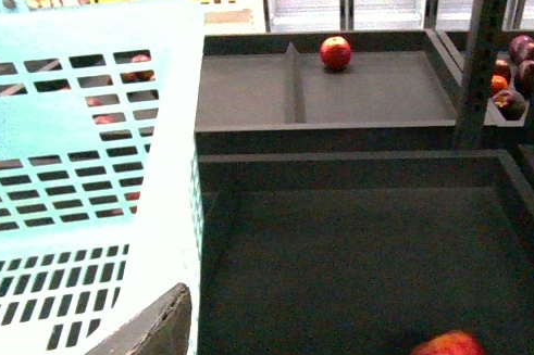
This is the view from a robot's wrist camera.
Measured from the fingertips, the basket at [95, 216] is 14.5 inches away.
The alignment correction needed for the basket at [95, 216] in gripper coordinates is 8.9 inches to the left and 5.3 inches down.
